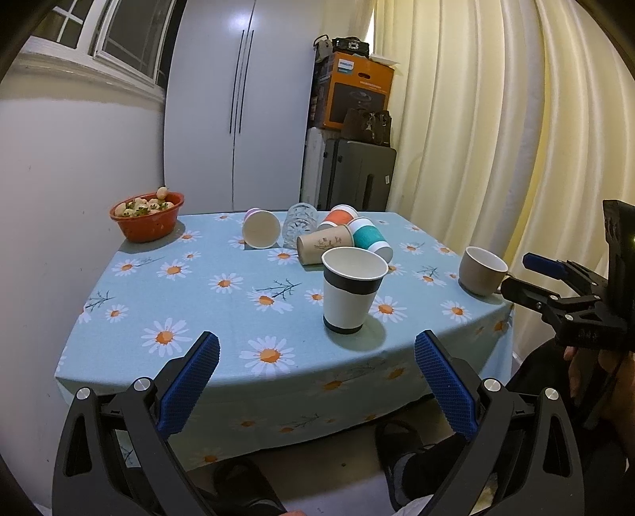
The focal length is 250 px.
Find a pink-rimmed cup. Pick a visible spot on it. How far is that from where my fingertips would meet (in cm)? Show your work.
Where the fingertips would meet: at (318, 330), depth ≈ 13.1 cm
Pink-rimmed cup: at (261, 232), depth ≈ 46.0 cm
Forward = object depth - fingertip depth = 46.0 - 13.1 = 32.9 cm
Right of the fingertips ≈ -11.0 cm
Down from the fingertips ≈ -9.9 cm
Distance = sqrt(forward^2 + right^2 + down^2) = sqrt(32.9^2 + (-11.0)^2 + (-9.9)^2) = 36.1 cm
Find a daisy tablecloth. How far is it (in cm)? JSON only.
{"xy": [178, 301], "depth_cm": 30.7}
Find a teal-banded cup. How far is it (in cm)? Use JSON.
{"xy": [371, 237], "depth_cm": 43.7}
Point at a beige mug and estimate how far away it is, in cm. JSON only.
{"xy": [480, 270], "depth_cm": 38.0}
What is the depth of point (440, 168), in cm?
110.7
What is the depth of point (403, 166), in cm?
131.7
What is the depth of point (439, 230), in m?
1.189
